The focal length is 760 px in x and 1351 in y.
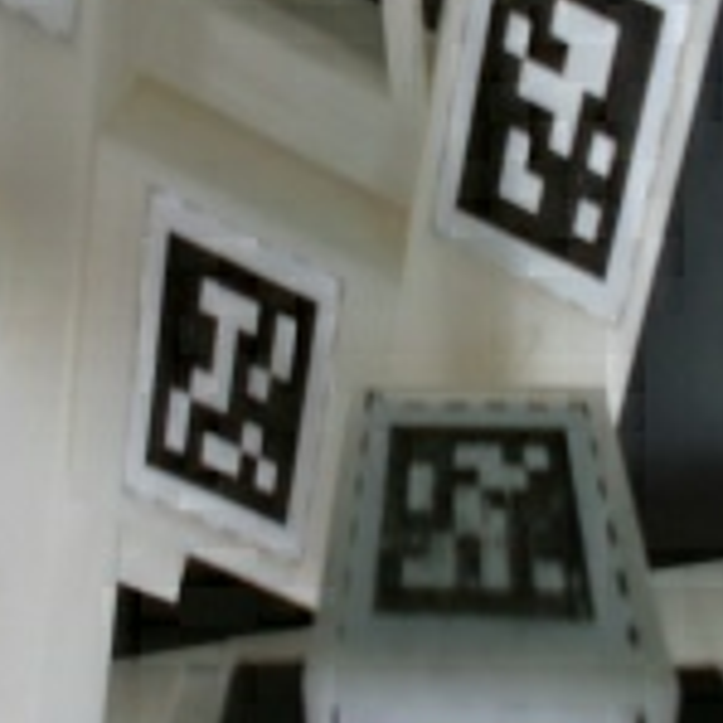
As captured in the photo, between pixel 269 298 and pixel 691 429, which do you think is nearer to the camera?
pixel 269 298

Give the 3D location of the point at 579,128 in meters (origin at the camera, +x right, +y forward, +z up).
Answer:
(0.028, 0.095, 0.017)

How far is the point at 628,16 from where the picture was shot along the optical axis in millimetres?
91

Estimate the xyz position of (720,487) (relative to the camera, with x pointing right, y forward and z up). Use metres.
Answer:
(0.098, 0.204, -0.019)

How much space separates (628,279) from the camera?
3.85 inches

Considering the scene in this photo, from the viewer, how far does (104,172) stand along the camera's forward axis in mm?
98

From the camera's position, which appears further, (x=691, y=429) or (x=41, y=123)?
(x=691, y=429)

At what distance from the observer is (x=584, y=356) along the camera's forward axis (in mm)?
100

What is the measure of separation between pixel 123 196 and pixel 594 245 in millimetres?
60

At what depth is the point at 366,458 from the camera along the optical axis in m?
0.078

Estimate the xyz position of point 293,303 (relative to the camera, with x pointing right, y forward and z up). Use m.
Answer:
(-0.009, 0.101, 0.004)

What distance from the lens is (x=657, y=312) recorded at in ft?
0.638

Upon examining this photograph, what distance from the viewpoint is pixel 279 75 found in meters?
0.103

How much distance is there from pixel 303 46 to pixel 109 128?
25 millimetres

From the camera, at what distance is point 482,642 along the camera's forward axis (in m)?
0.062

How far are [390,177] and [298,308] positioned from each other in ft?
0.053

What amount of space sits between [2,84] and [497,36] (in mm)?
60

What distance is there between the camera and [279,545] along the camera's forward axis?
10.8 cm

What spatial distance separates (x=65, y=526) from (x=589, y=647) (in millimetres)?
76

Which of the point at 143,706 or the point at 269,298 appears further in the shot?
the point at 143,706
